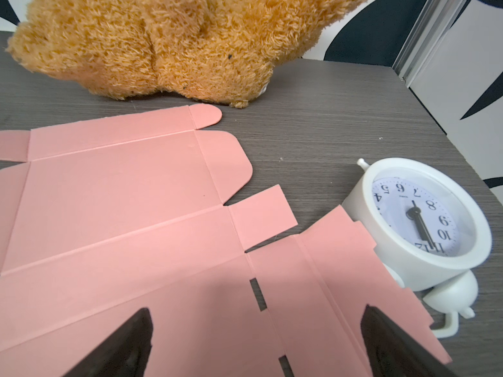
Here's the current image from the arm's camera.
Horizontal move in the image needed to bring the white alarm clock to the brown teddy bear: left.
Toward the white alarm clock, the brown teddy bear must move in the image in this vertical direction: down.
In order to be centred horizontally, the pink blank would have to be shifted to the right.
The vertical direction in the picture that takes the brown teddy bear to the pink blank is down.
